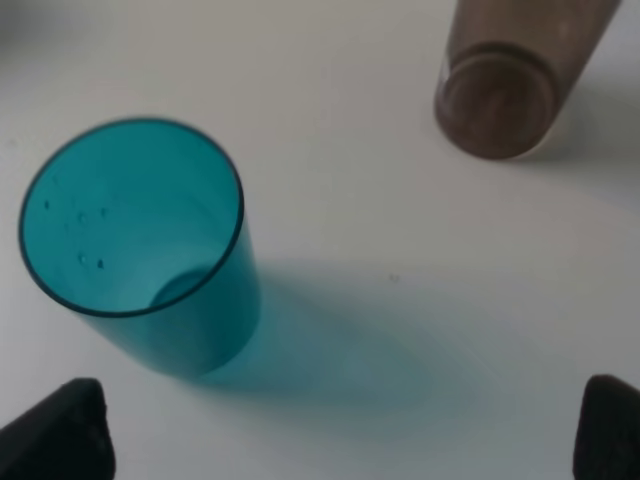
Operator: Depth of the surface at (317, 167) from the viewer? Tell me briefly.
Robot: Roughly 12.3 in from the viewpoint.
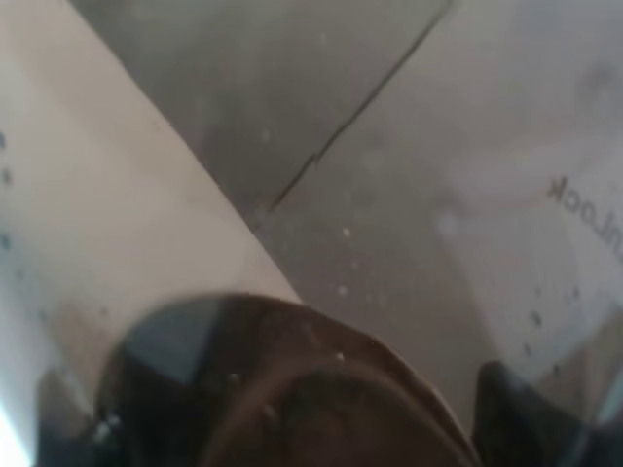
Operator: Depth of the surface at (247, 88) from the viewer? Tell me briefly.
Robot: Roughly 17.6 in from the viewpoint.
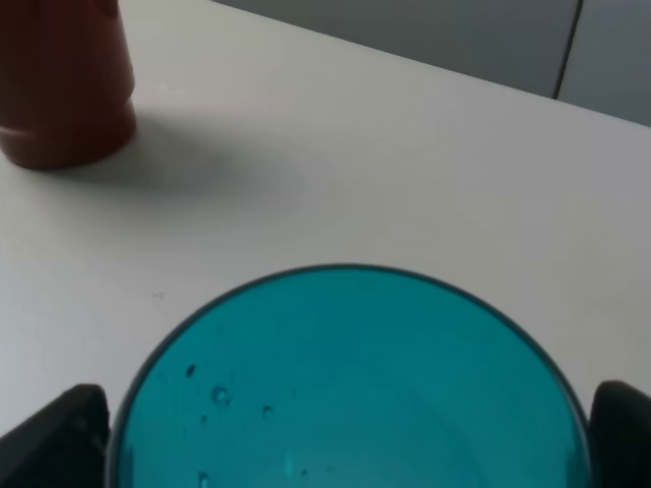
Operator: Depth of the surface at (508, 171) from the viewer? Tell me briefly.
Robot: Roughly 12.0 in from the viewpoint.
